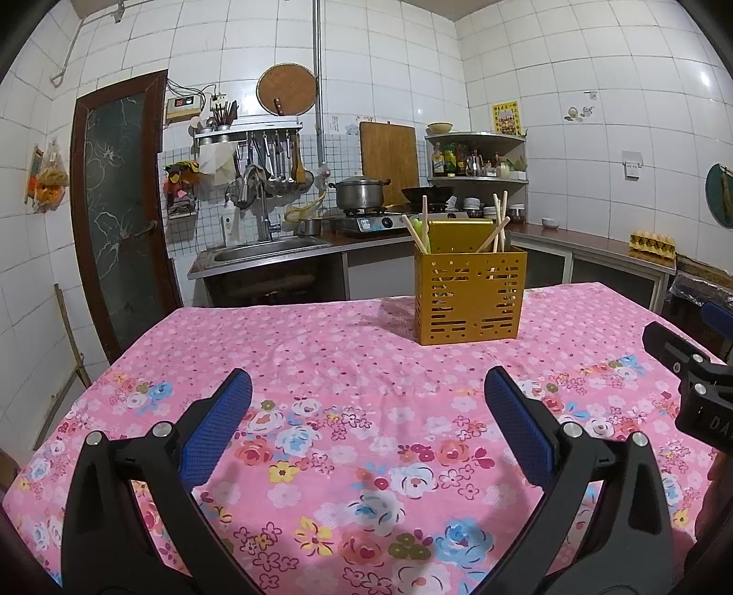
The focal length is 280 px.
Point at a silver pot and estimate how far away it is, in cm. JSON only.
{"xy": [357, 191], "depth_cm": 131.0}
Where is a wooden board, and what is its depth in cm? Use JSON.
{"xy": [388, 145], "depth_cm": 167.3}
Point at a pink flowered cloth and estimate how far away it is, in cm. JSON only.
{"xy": [367, 472], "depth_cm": 19.3}
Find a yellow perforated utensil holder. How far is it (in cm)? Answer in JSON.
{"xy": [469, 294], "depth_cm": 35.8}
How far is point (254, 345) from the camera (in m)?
0.396
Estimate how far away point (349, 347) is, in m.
0.384
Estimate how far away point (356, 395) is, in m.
0.288
